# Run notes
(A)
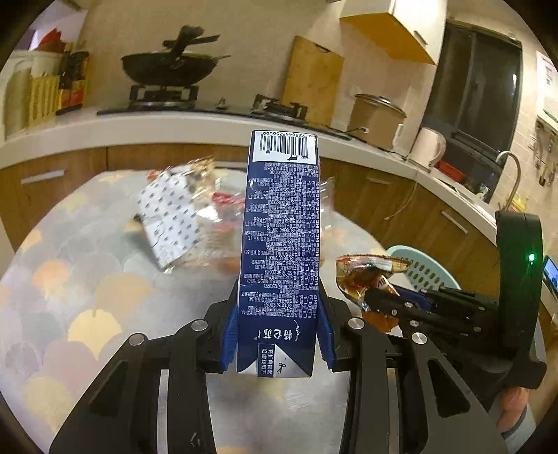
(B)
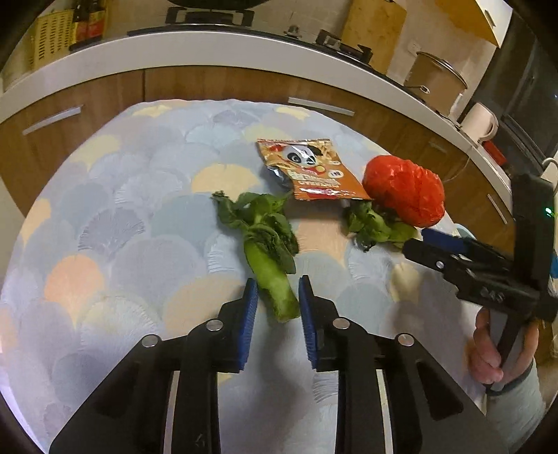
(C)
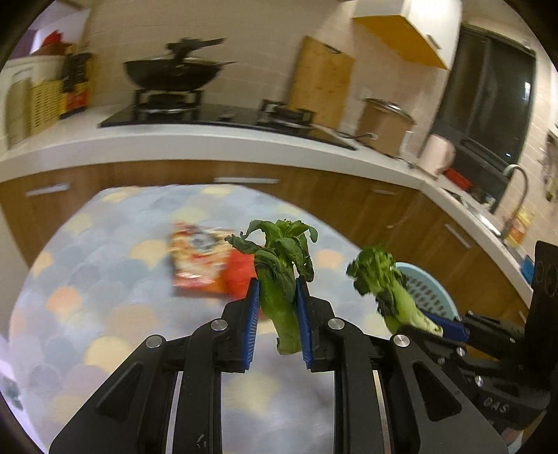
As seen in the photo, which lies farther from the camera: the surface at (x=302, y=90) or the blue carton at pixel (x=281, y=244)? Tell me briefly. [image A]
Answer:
It would be the surface at (x=302, y=90).
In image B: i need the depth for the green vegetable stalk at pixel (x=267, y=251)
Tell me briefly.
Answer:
0.129 metres from the camera.
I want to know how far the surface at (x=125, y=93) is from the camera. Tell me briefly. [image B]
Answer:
About 0.201 metres.
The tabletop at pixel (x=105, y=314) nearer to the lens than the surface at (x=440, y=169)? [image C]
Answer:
Yep
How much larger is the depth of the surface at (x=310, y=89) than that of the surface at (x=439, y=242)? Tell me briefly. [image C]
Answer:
The gap is 0.150 metres.
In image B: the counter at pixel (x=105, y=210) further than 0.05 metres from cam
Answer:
Yep
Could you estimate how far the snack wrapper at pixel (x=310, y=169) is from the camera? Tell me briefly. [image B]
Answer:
0.183 metres or so.
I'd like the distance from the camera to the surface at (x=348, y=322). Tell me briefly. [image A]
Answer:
Around 0.077 metres.
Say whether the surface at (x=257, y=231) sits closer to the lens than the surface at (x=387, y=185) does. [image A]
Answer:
Yep
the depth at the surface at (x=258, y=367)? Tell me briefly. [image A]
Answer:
I'd estimate 0.088 metres.
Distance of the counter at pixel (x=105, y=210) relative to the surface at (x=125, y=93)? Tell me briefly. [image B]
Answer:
It comes to 0.219 metres.
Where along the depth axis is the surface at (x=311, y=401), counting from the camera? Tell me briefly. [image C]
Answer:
Its depth is about 0.166 metres.
